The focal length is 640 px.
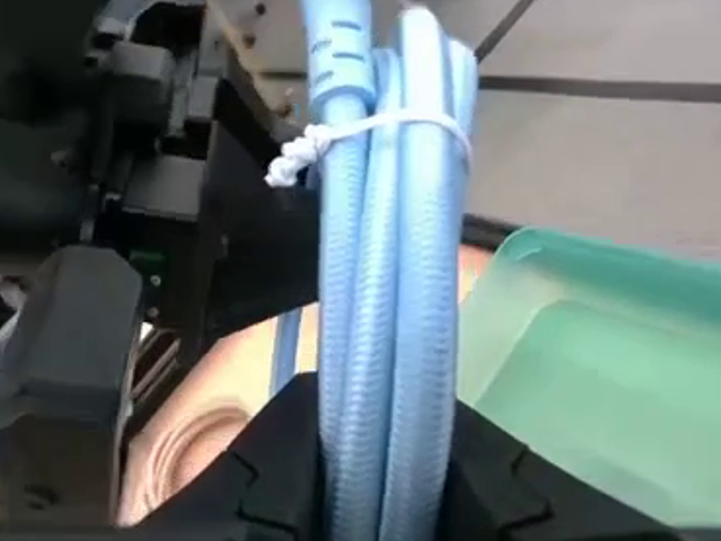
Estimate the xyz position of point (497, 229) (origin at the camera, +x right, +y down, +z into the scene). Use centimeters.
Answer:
(11.0, -3.3, 53.4)

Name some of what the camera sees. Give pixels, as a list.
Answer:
- white tie (321, 137)
- bundled strands (389, 444)

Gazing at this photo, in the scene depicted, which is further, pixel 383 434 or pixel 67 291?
pixel 67 291

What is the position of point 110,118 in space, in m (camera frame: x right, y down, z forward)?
(-0.059, -0.036, 0.145)

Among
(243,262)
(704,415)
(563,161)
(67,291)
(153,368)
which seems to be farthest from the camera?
(563,161)

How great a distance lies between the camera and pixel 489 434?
8.0 cm

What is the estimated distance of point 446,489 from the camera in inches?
2.91

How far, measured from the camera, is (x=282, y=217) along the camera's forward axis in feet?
0.56

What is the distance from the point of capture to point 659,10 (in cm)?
211.7

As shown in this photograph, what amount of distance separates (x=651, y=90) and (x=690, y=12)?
1.197 feet

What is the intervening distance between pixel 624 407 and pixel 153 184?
345 millimetres

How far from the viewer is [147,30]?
0.15 m

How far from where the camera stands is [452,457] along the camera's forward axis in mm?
75

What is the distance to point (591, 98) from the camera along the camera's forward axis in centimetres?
198.6

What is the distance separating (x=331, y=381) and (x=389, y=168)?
0.03 m

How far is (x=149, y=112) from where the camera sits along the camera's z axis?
0.15 meters

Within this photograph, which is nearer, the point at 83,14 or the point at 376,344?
the point at 376,344

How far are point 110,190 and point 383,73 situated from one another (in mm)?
83
